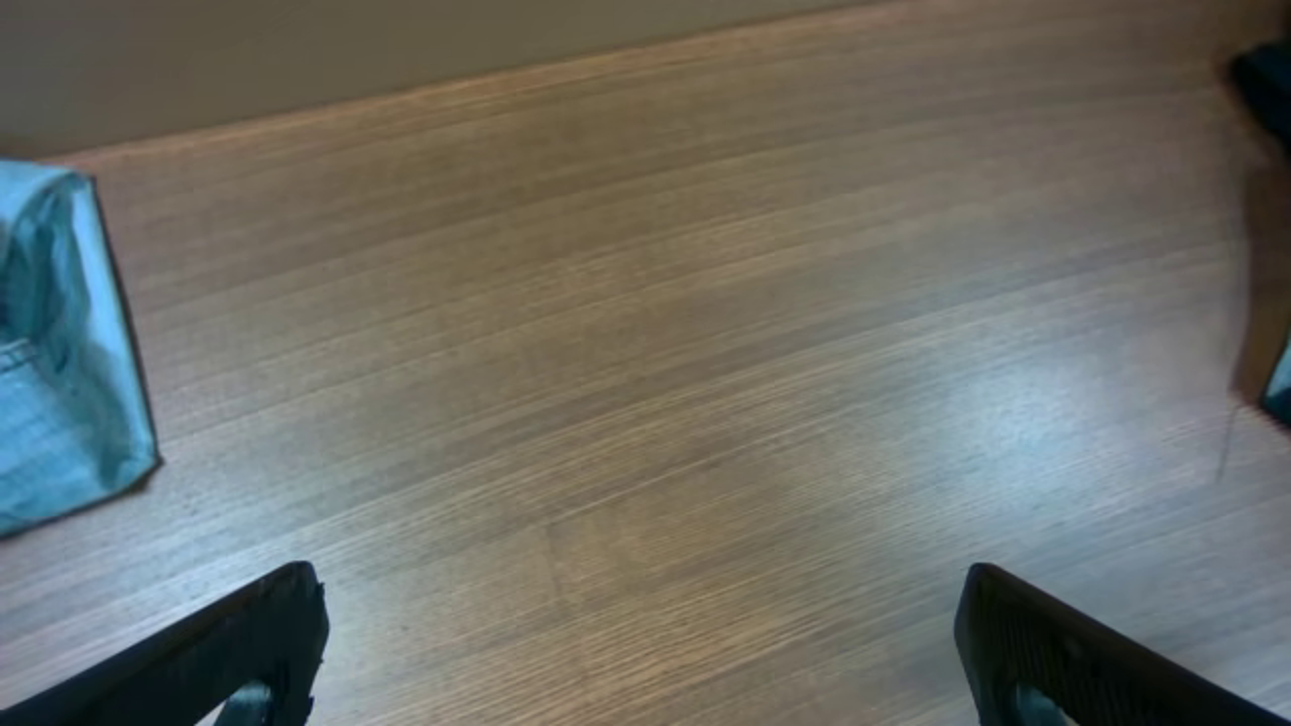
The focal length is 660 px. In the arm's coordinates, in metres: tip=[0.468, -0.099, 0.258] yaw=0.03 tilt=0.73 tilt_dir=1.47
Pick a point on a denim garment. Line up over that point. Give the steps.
Denim garment: at (77, 444)
Where the gripper would land: (590, 558)
Error right in the image ≈ -0.249 m
Error up in the image ≈ 0.051 m
Image right, in the arm's axes = (cos(yaw), sin(yaw)) = (cos(0.03), sin(0.03)) = (1.000, 0.030)
Image up, in the arm's axes = (-sin(yaw), cos(yaw)) = (-0.030, 1.000)
Move = error right × image right + error up × image up = -0.249 × (1.000, 0.030) + 0.051 × (-0.030, 1.000) = (-0.251, 0.044) m
Target = tip + move = (0.468, -0.099) + (-0.251, 0.044) = (0.217, -0.055) m
Distance to move = √((-0.251)² + 0.044²) = 0.255 m
Lined up to begin with (within 0.02 m)? 0.255 ≥ 0.02, so no
